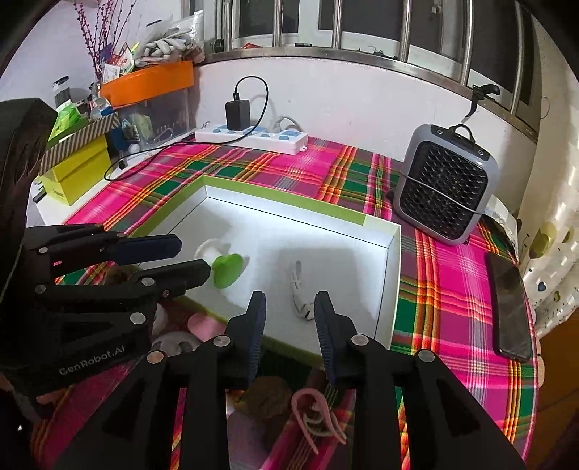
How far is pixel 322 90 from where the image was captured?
39.6 centimetres

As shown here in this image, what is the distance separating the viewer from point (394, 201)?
26.7 centimetres

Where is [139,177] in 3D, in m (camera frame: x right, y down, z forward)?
(-0.280, -0.122, 0.338)

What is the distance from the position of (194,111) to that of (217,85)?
0.392 feet

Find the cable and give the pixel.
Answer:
(300, 295)

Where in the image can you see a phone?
(510, 303)

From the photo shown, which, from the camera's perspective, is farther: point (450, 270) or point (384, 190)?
point (384, 190)

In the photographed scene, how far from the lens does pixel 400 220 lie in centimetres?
26.8

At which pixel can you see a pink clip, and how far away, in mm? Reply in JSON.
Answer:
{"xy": [314, 412], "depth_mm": 109}

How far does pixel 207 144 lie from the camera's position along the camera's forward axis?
1.453ft

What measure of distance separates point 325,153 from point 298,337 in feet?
1.192

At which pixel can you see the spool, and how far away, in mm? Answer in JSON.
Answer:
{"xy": [222, 266], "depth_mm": 173}

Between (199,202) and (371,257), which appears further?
(199,202)

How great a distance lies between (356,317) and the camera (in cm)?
17.2

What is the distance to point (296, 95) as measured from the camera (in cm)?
42.5

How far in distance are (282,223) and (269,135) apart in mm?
253

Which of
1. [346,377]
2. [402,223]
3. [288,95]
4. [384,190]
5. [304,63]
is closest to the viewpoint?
[346,377]

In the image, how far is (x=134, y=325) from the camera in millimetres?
67

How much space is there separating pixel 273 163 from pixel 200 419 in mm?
369

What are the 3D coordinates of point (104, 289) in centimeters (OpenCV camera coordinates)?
(-8.5, 2.2, 7.5)

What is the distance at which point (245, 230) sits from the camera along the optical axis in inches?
9.48
